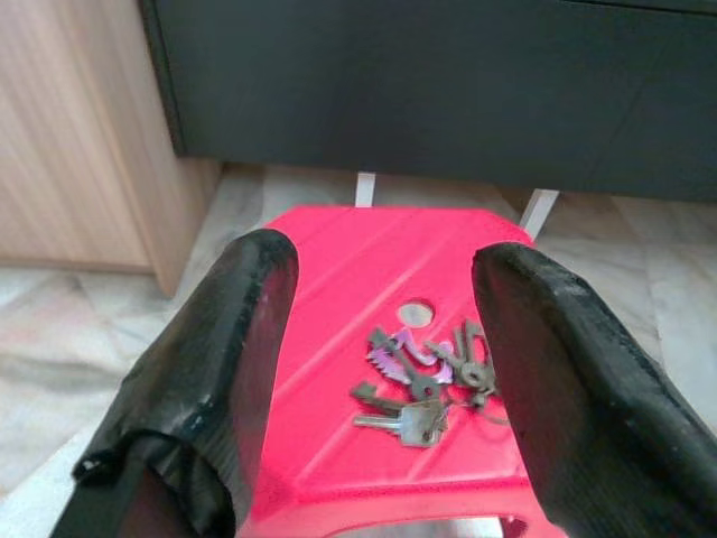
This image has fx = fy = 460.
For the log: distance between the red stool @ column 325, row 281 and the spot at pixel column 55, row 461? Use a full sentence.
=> The estimated distance from the spot at pixel column 55, row 461 to the red stool @ column 325, row 281 is 57.2 cm.
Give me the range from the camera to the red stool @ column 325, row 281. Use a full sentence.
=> Looking through the camera, the red stool @ column 325, row 281 is about 37.2 cm away.
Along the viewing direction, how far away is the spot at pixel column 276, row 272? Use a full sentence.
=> Relative to the camera, the spot at pixel column 276, row 272 sits at a depth of 8.1 cm.
